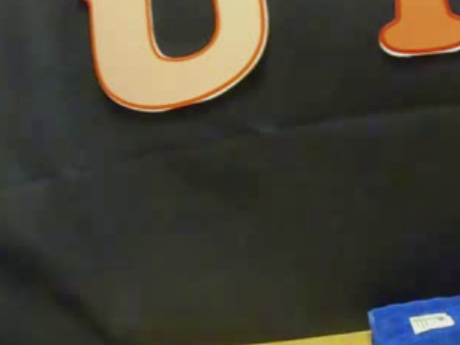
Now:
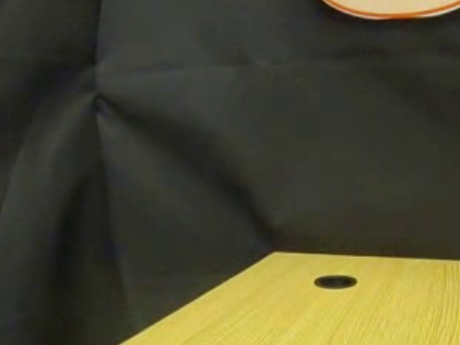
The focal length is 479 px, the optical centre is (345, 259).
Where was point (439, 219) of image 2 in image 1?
[258, 303]
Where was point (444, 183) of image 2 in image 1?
[253, 267]
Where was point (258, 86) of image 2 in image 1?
[62, 196]
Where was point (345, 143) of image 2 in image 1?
[150, 241]
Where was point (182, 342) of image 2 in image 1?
out of view
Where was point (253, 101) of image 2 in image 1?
[61, 212]
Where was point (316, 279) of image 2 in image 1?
out of view
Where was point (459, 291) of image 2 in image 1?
out of view
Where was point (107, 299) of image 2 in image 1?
out of view
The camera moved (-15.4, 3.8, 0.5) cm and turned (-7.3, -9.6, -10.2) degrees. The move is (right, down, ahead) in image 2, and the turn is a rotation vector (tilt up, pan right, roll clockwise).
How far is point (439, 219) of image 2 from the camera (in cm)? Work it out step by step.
Match in image 1: (258, 303)
Lens distortion: too large to triangulate
Depth by eye ≈ 69.8 cm
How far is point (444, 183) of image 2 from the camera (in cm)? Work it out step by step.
Match in image 1: (253, 267)
Lens distortion: too large to triangulate
Depth by eye ≈ 67.7 cm
